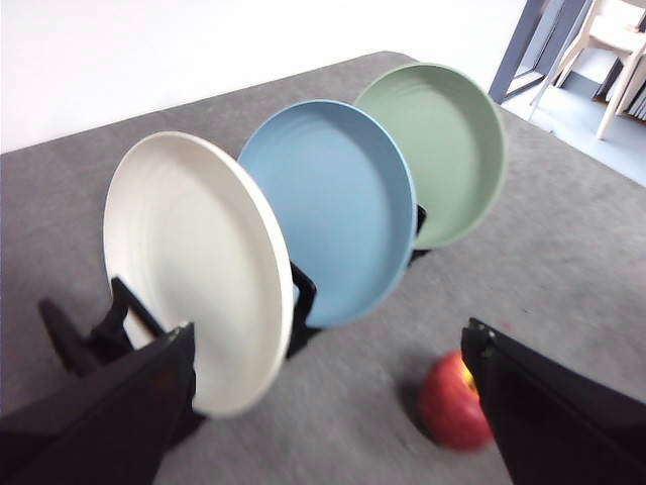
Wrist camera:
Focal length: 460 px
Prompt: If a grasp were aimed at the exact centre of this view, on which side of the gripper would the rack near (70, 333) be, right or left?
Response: Left

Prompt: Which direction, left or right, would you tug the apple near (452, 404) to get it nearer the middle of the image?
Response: Left

